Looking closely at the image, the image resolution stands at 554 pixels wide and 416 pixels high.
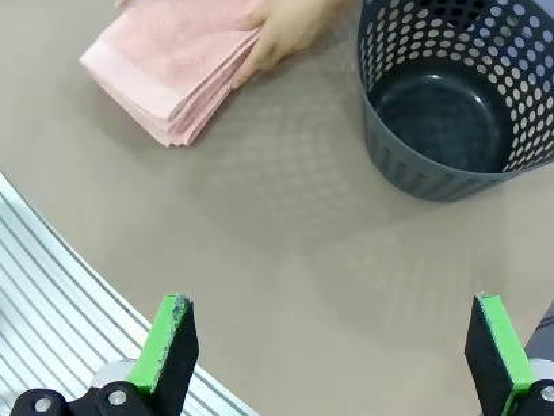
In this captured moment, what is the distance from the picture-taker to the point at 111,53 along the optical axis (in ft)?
2.07

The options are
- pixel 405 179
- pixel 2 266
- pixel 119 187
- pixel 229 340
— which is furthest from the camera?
pixel 2 266

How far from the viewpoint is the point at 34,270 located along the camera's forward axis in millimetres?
785

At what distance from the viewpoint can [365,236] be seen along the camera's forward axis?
609 mm

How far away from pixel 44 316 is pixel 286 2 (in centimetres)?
63.4

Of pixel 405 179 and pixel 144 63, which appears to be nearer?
pixel 405 179

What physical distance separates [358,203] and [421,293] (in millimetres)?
139

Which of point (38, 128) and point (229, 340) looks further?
point (38, 128)

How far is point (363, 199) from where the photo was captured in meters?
0.62

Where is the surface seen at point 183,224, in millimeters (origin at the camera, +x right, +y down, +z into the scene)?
(-121, 22, 630)

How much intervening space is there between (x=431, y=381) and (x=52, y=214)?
0.55 metres

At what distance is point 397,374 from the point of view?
567mm

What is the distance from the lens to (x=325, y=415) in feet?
1.85

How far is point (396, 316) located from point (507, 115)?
1.006 ft

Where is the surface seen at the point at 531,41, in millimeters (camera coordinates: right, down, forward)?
(296, -192, 495)

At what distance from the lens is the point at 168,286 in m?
0.61

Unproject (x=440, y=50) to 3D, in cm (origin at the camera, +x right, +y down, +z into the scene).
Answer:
(21.5, -20.7, 59.9)

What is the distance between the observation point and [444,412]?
21.68 inches

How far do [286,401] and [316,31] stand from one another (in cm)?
46.3

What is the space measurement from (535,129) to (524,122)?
3.7cm

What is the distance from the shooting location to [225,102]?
664mm

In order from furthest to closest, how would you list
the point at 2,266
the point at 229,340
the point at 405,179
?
the point at 2,266
the point at 229,340
the point at 405,179
